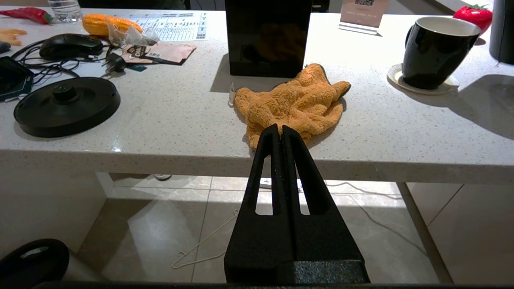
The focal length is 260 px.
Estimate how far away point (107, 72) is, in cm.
49.5
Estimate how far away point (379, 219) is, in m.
1.272
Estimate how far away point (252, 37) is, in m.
0.445
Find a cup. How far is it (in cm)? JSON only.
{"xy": [436, 51], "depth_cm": 41.1}
